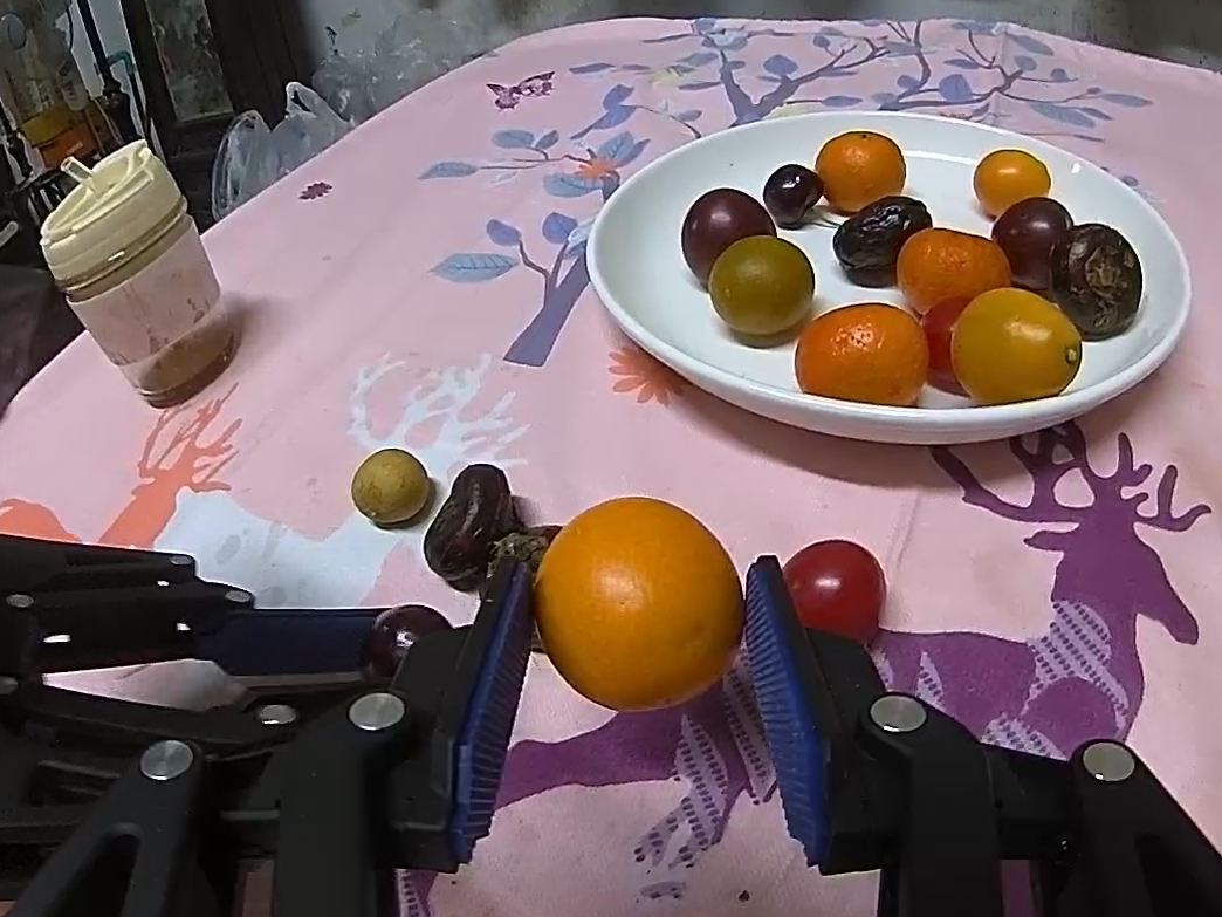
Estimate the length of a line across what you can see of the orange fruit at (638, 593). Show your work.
Physical size ≈ 3.9 cm
Opposite edges: (638, 498), (638, 710)
Apparent size = 710 - 498 = 212 px
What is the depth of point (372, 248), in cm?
39.5
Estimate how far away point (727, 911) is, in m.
0.131
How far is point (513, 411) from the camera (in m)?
0.272
